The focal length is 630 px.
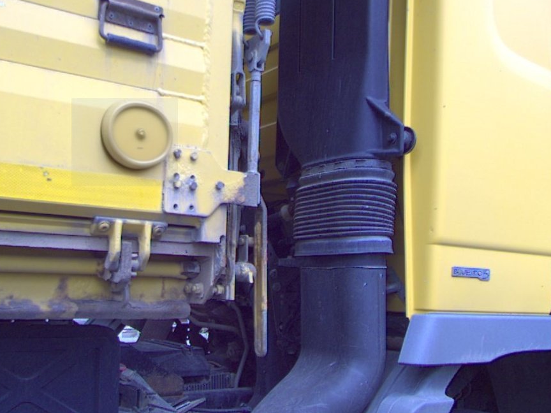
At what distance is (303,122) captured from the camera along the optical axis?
1837 millimetres

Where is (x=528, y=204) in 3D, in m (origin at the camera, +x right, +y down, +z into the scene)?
(0.68, 0.00, 1.84)

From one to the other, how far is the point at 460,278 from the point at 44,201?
3.69 feet

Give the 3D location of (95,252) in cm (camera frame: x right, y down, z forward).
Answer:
(-34, 8, 116)

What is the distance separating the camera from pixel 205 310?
2.68 meters

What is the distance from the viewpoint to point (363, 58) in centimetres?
176

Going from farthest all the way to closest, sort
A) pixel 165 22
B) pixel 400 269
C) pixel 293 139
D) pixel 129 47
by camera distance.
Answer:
pixel 293 139
pixel 400 269
pixel 165 22
pixel 129 47

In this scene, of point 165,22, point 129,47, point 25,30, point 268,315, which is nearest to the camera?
point 25,30

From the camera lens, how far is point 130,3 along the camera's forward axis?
3.48ft

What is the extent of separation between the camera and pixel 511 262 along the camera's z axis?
1.91m

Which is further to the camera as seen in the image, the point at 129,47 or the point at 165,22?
the point at 165,22

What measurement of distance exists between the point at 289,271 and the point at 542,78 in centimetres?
95

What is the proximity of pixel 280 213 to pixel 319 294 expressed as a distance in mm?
288

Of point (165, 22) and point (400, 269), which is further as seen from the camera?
point (400, 269)

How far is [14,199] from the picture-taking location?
1325 millimetres

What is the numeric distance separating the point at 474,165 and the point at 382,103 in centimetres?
30

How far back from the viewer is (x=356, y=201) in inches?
68.6

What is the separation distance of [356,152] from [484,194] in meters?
0.42

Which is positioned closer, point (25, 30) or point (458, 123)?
point (25, 30)

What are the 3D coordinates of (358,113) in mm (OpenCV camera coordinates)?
(207, -226, 1686)

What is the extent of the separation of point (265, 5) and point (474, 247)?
0.87 m

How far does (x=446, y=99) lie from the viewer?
1.54 meters

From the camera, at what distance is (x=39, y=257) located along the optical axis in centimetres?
108
